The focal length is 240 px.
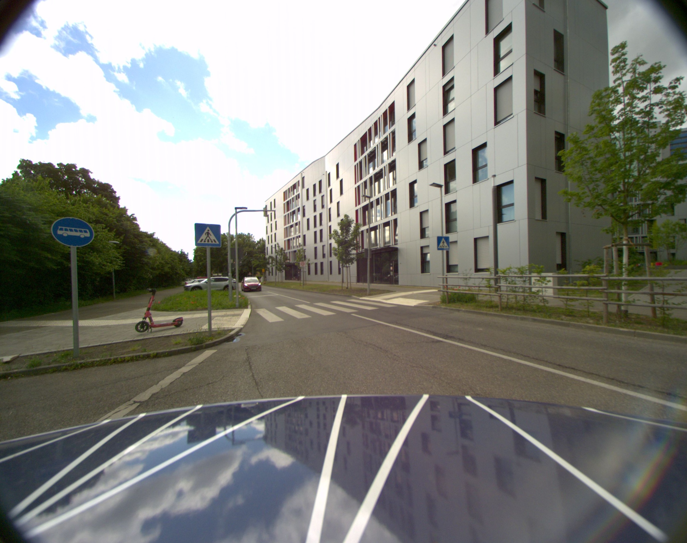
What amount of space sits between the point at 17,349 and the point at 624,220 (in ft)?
50.3

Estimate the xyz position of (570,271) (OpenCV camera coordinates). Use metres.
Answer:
(12.86, -0.13, 13.74)

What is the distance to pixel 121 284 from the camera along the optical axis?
77.3 feet

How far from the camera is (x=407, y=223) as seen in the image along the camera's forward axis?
21.1 m

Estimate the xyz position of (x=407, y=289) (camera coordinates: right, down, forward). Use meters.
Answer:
(4.71, 1.12, 18.09)

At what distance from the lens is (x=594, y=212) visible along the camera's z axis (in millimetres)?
6183

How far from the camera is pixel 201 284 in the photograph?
2251 cm

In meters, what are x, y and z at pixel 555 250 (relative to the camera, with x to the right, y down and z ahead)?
(11.56, -1.31, 13.25)

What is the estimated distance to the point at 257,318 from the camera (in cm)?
974

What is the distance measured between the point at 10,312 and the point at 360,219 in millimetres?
26379

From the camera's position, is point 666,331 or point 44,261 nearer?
point 666,331

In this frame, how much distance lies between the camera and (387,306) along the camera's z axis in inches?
443

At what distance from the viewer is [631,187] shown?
5.86 m

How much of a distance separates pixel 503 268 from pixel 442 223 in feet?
17.9

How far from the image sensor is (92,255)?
14.3 meters

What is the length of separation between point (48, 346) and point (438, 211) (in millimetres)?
19677

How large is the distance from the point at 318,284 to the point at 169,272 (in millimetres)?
24329

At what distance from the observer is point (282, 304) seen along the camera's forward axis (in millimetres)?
13826

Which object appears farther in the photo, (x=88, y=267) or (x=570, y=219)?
(x=570, y=219)

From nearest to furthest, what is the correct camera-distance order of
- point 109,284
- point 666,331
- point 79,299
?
1. point 666,331
2. point 79,299
3. point 109,284

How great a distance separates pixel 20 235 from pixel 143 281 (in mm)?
21117

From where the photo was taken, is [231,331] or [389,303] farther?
[389,303]

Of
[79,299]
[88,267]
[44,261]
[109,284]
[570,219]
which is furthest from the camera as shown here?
[109,284]
